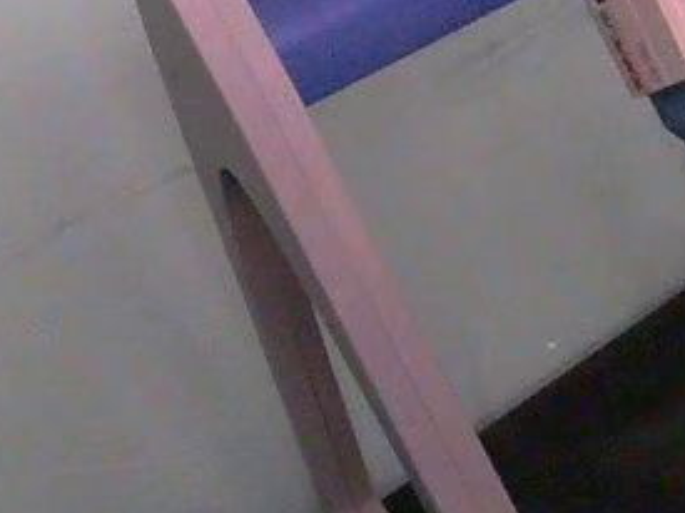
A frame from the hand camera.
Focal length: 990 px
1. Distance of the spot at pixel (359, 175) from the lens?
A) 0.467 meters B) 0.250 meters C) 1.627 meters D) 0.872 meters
A
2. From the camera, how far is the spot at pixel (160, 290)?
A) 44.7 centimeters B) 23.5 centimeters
A
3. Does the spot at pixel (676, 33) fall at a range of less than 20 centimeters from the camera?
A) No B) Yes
A
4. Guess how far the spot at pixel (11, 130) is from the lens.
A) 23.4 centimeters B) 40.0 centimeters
B
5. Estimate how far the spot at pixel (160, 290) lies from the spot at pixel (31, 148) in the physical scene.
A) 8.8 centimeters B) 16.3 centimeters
A
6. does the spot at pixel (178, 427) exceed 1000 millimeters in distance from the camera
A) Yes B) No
B
